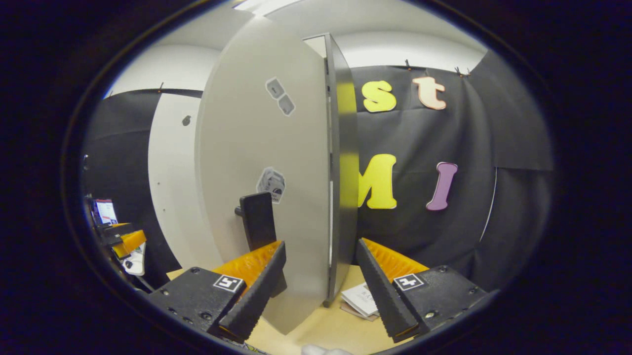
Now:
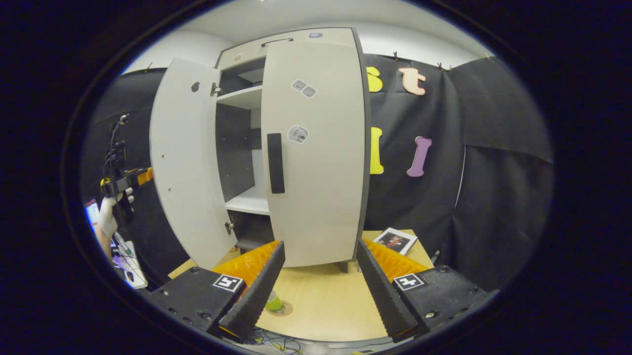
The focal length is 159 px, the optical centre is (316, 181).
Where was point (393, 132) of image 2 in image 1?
[410, 159]
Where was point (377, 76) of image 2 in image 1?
[389, 91]
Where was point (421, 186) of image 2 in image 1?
[444, 220]
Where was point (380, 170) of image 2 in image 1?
[392, 205]
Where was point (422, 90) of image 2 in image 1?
[442, 103]
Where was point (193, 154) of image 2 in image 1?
[186, 184]
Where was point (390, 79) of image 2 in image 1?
[405, 94]
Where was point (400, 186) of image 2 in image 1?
[417, 221]
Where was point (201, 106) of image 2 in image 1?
[193, 139]
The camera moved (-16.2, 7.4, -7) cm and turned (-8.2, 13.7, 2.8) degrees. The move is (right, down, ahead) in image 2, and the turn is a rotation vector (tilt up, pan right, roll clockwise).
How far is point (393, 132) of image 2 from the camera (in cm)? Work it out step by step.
Same point in image 1: (410, 159)
Lens distortion: too large to triangulate
Depth ≈ 78.7 cm
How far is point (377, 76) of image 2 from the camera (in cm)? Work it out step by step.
Same point in image 1: (389, 91)
Lens distortion: too large to triangulate
Depth ≈ 69.9 cm
